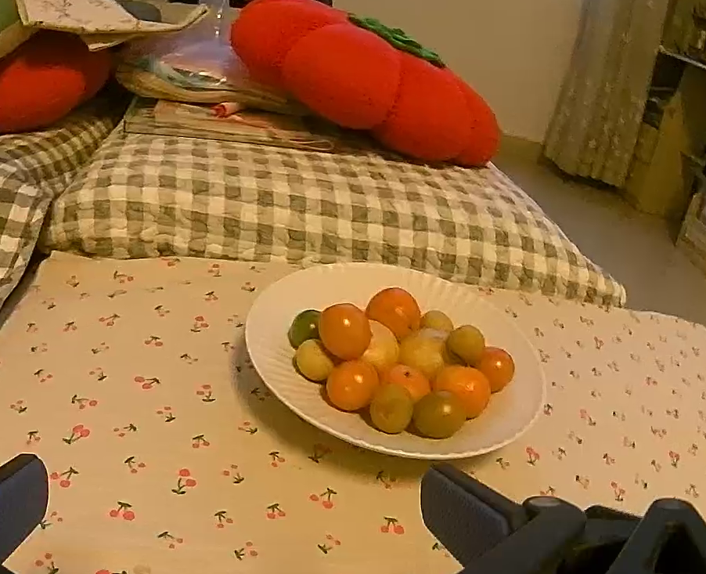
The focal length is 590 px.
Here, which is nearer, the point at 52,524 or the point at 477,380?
the point at 52,524

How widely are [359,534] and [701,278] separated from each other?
1.99 metres

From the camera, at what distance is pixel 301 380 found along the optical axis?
0.37 m

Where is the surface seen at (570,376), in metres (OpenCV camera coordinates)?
(0.197, 0.075, 0.491)

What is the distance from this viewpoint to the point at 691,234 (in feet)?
6.42

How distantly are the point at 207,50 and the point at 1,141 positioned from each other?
0.981ft

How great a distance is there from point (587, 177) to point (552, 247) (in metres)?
2.17

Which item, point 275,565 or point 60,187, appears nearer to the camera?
point 275,565

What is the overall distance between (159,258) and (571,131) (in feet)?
7.34

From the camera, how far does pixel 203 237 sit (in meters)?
0.51

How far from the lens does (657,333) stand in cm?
59.8

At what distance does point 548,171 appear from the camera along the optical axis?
8.130 ft

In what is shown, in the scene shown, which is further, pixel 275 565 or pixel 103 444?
pixel 103 444

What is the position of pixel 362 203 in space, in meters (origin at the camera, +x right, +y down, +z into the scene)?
(0.011, -0.080, 0.560)

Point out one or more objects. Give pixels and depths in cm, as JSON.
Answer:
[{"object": "cherry-print cloth", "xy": [135, 388], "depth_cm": 36.8}, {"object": "white plate", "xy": [510, 411], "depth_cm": 36.8}]

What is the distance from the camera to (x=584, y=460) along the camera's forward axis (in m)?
0.40

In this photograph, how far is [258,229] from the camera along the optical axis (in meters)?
0.52

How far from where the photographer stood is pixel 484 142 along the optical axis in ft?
2.31
